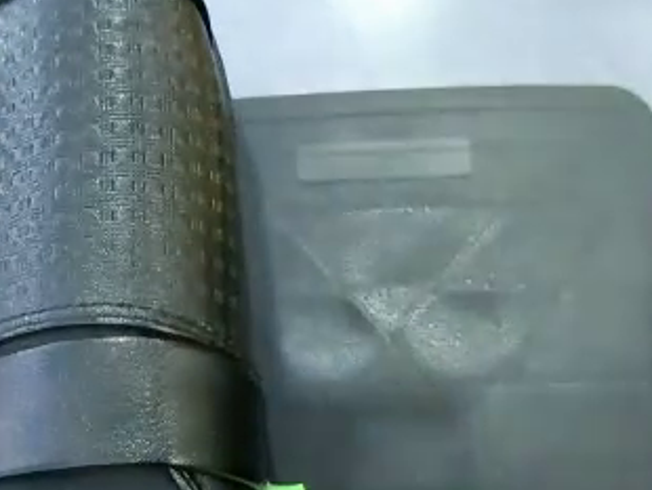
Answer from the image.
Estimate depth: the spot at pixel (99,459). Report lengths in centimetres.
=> ~11.5 centimetres
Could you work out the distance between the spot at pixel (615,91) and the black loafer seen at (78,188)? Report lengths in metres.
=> ~0.219 metres
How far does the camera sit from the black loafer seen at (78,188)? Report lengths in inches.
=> ~5.1 inches
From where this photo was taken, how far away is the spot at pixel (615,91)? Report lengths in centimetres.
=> ~27.7 centimetres
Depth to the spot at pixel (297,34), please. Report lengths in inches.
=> ~57.3 inches
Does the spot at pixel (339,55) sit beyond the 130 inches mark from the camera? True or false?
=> false
